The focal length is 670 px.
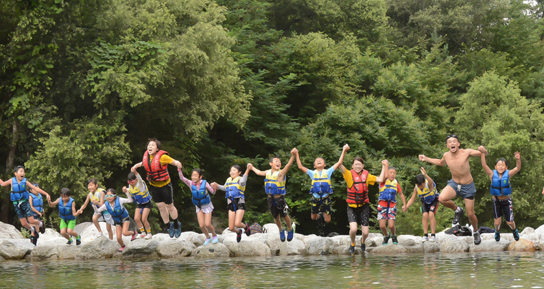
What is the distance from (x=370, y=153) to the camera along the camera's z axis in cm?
3164

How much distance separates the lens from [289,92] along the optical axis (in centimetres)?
3481

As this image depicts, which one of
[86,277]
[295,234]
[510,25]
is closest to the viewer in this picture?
[86,277]

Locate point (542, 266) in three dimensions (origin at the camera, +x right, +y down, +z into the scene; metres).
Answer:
(4.73, 2.13, 11.69)

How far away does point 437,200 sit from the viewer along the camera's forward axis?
17378 millimetres

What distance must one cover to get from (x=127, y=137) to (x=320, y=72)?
1048 cm

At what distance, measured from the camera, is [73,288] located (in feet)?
32.8

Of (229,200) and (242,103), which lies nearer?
(229,200)

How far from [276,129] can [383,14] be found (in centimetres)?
1276

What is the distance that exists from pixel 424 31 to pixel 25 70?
27306 millimetres

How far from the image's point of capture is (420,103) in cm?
3624

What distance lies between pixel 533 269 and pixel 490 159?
2418 cm

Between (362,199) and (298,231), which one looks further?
(298,231)

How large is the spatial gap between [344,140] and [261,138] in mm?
3906

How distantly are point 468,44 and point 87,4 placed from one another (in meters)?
27.8

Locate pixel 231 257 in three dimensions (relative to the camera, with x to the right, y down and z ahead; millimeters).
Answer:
(-975, 2735, 16208)

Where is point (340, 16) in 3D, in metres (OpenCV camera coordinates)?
(4.10, -7.64, 40.13)

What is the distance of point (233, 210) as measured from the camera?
1632 cm

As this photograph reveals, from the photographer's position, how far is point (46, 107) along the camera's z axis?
2494 cm

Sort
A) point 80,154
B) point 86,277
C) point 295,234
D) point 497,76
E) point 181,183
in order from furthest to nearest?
point 497,76 > point 181,183 > point 80,154 > point 295,234 > point 86,277

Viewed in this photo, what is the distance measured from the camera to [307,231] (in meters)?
33.1

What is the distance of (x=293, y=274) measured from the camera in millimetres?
11500

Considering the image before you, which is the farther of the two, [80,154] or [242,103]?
[242,103]
